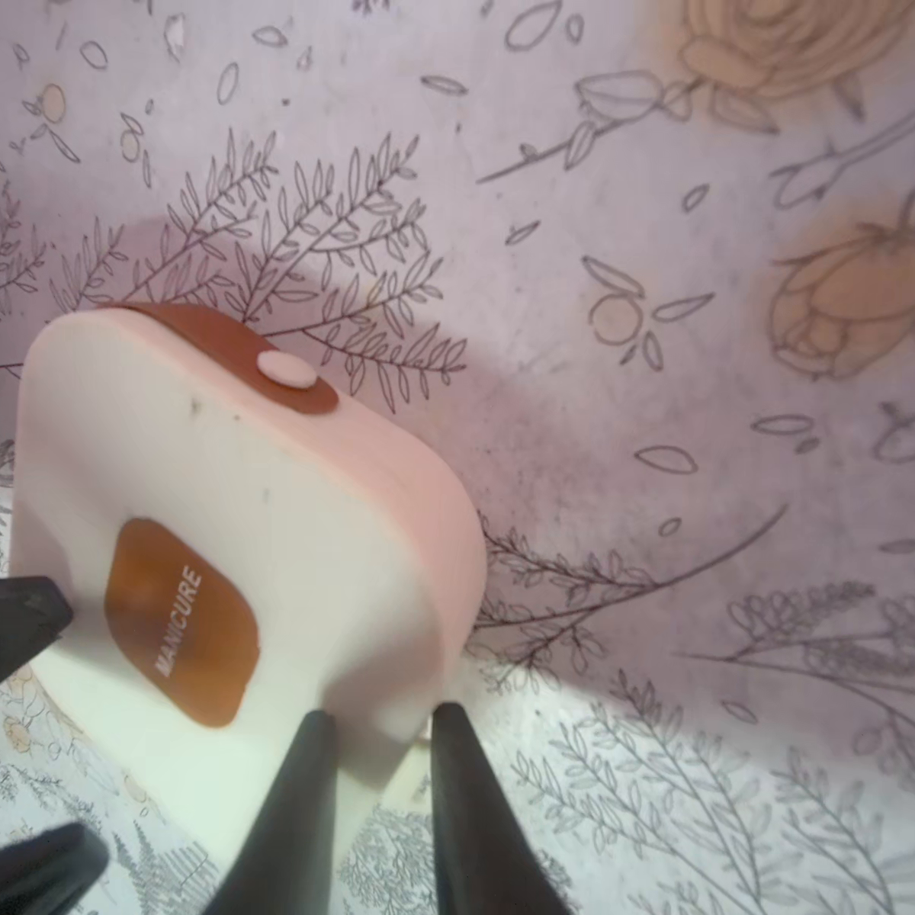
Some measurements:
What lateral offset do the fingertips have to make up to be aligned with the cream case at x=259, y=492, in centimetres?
2.2 centimetres left.
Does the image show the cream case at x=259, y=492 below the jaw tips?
No.
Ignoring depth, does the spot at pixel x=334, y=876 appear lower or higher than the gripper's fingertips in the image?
Lower.
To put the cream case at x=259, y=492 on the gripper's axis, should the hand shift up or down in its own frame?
Up.
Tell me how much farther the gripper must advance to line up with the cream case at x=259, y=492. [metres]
0.017 metres.
